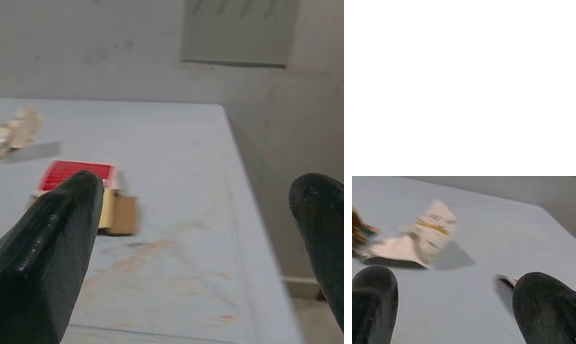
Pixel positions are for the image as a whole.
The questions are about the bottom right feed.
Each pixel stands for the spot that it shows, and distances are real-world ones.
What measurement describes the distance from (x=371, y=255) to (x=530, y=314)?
29.9cm

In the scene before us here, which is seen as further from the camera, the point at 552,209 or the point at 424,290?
the point at 552,209

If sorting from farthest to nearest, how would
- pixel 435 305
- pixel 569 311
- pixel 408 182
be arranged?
pixel 408 182
pixel 435 305
pixel 569 311

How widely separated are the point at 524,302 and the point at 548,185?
2.936 ft

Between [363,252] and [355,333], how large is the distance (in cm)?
32.0

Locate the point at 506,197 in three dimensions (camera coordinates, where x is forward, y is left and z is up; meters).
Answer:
(0.930, -0.131, 0.195)

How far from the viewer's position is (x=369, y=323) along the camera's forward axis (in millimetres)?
65

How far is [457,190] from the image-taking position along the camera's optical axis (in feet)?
2.879

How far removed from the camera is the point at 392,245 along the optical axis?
395 millimetres

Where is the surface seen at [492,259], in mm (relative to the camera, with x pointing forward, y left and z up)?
(475, -45, 1)

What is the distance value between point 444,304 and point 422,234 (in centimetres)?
11.2

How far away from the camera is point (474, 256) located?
465 millimetres

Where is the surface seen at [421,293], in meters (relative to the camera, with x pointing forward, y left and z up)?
(0.336, 0.049, -0.039)

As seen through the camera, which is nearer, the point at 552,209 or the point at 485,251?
the point at 485,251

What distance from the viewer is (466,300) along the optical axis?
0.349 m

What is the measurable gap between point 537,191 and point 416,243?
0.642m

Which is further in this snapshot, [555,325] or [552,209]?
[552,209]

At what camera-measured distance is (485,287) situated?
39.1 cm

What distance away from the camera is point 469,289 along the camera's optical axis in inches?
14.73

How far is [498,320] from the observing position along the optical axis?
33.1cm

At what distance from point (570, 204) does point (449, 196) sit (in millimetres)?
408

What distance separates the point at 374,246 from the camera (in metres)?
0.385

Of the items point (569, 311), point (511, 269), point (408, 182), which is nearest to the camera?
point (569, 311)
